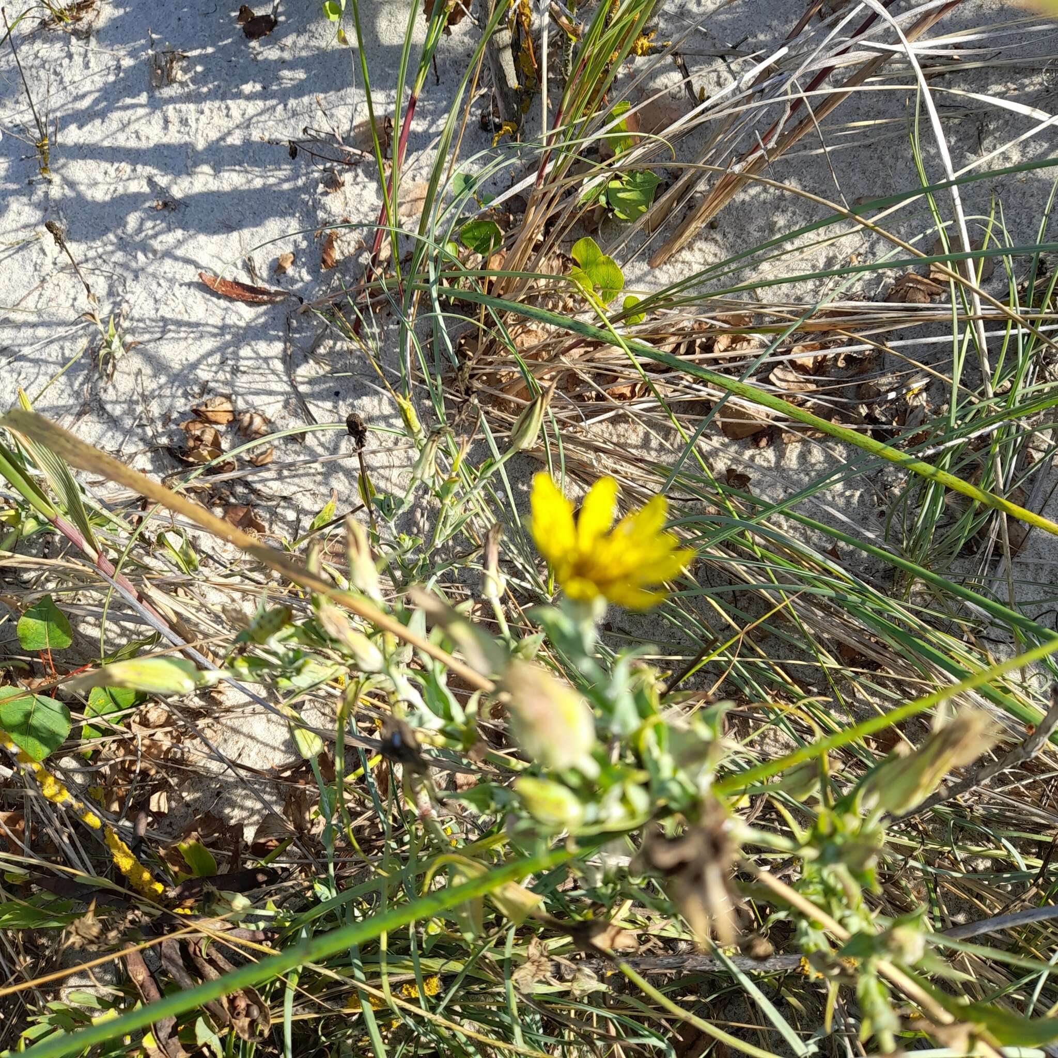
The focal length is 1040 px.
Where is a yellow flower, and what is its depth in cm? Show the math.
Pixel: (604, 544)
Endpoints: (532, 508), (670, 578)
Apparent size = √((670 - 532)² + (578 - 508)²) = 155 px
Actual size ≈ 3.5 cm
Distance from the camera = focal length × actual size / apparent size = 1040 × 3.5 / 155 = 23.5 cm
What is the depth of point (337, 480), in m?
0.48
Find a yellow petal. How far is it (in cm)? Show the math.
Pixel: (551, 519)
Endpoints: (542, 471), (560, 561)
Apparent size = √((560 - 542)² + (561 - 471)²) = 92 px
Actual size ≈ 2.1 cm
Distance from the camera = focal length × actual size / apparent size = 1040 × 2.1 / 92 = 23.7 cm
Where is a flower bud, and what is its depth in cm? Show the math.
Pixel: (549, 718)
Endpoints: (511, 663), (588, 773)
Apparent size = √((588 - 511)² + (773 - 663)²) = 134 px
Actual size ≈ 2.5 cm
Distance from the camera = focal length × actual size / apparent size = 1040 × 2.5 / 134 = 19.4 cm
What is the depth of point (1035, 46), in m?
0.49
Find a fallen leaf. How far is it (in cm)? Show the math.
Pixel: (243, 290)
Endpoints: (199, 277), (289, 296)
Apparent size = √((289 - 199)² + (296 - 277)²) = 92 px
Actual size ≈ 4.3 cm
Distance from the camera = focal length × actual size / apparent size = 1040 × 4.3 / 92 = 48.6 cm
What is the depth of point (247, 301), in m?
0.48
